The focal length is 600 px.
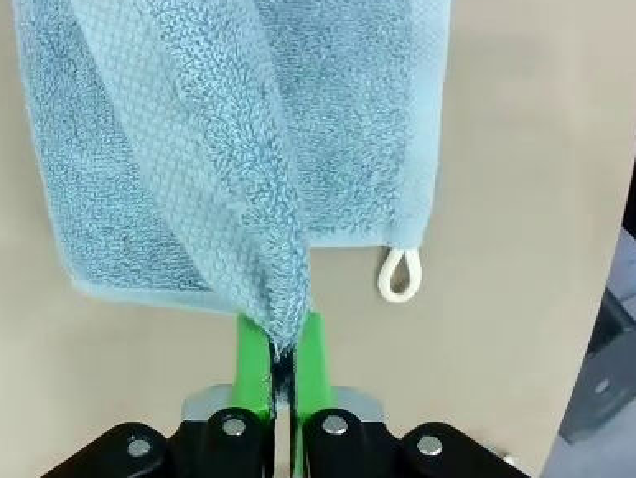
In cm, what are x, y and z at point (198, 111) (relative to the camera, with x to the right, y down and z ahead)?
(-2.6, -2.8, 12.8)

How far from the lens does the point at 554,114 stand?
275 millimetres

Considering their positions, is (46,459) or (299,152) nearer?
(299,152)

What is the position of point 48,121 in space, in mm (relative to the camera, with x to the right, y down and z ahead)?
(-98, -42, 199)

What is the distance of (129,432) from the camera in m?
0.10

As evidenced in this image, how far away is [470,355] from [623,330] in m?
0.93

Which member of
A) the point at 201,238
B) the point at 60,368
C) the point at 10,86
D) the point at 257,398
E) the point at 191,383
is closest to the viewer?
the point at 257,398

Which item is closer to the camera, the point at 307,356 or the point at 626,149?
the point at 307,356

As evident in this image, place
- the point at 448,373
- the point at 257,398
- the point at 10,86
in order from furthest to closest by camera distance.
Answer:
the point at 448,373 → the point at 10,86 → the point at 257,398

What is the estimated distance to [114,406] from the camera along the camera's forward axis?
28.4 centimetres

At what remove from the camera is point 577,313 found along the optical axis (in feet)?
1.12

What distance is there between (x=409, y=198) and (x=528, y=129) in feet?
0.23

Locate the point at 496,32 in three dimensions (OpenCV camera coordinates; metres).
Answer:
(0.081, -0.091, 0.248)

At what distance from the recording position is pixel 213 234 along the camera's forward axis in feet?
0.46

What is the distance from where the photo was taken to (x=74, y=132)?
20.1cm

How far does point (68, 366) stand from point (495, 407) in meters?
0.25

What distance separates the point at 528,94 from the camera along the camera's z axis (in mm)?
266

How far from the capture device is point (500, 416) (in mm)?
363

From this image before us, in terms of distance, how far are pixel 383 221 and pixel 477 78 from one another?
78 millimetres

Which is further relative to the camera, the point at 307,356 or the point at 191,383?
the point at 191,383

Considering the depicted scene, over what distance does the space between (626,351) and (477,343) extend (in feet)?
3.20

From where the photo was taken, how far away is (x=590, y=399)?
3.754ft

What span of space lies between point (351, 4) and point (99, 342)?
7.41 inches
